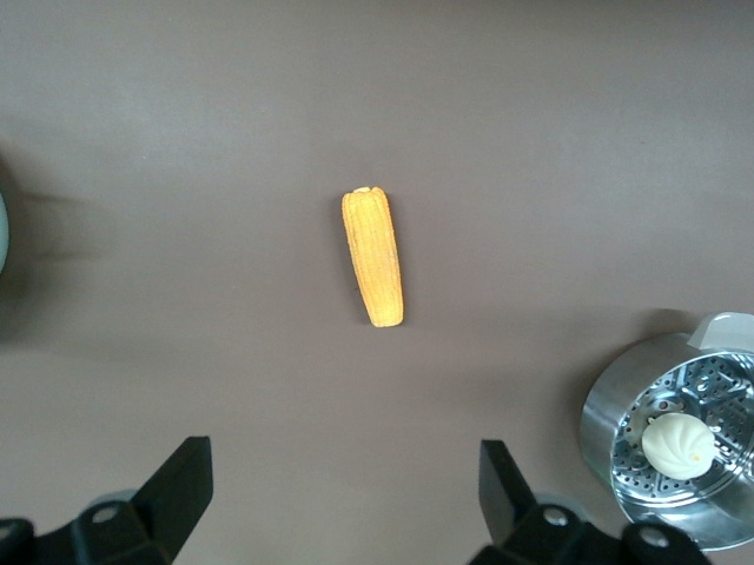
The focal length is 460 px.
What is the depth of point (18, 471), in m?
0.561
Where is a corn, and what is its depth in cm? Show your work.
Location: (368, 220)
Edges: (361, 189), (388, 326)
Apparent size = √((388 − 361)² + (326 − 189)²) = 140 px
Real size ≈ 15.3 cm
Depth = focal length × real size ÷ apparent size = 460 × 15.3 ÷ 140 = 50.3 cm
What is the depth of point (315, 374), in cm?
55.0
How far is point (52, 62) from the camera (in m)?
0.481
